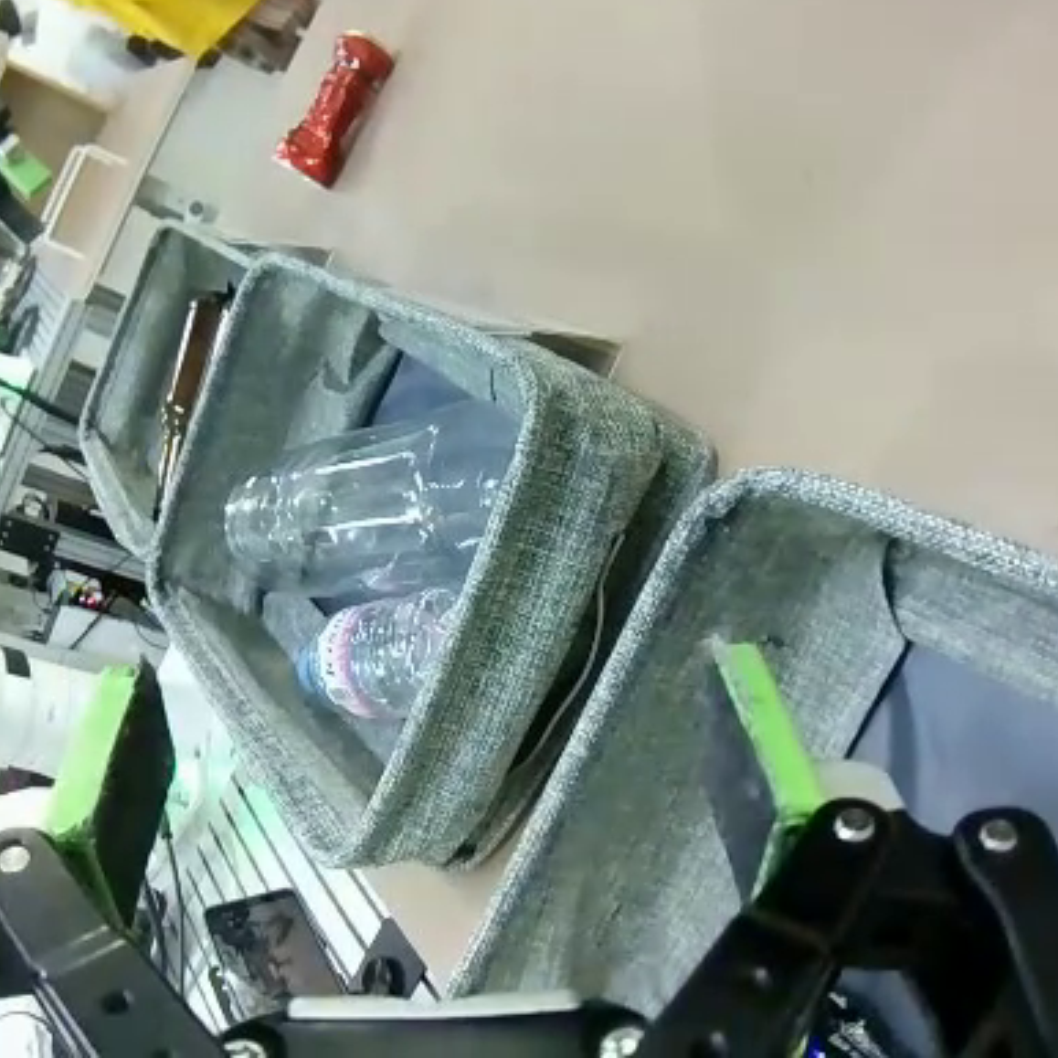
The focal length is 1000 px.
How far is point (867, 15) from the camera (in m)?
0.39
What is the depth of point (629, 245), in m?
0.48
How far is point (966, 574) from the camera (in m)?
0.27
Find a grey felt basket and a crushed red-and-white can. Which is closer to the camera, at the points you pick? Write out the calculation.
Grey felt basket: pixel (313, 343), depth ≈ 60.3 cm
Crushed red-and-white can: pixel (322, 141), depth ≈ 77.3 cm
Compare the depths: 60.3 < 77.3
Closer: grey felt basket
